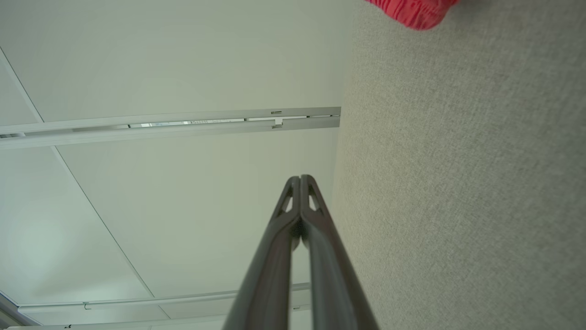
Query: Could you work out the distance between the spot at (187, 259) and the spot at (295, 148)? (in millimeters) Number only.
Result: 735
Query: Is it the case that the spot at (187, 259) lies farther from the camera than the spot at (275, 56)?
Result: yes
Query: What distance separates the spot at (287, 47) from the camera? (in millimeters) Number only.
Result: 659
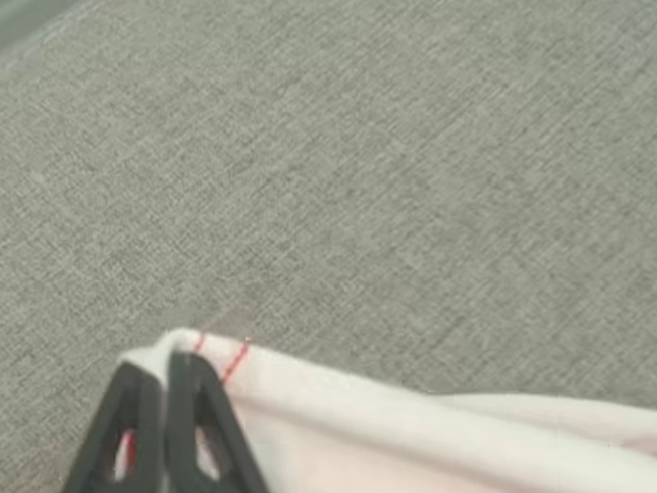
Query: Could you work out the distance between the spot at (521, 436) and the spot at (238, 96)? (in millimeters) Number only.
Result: 104
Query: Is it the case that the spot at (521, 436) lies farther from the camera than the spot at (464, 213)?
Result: no
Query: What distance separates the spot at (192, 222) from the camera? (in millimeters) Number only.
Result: 182
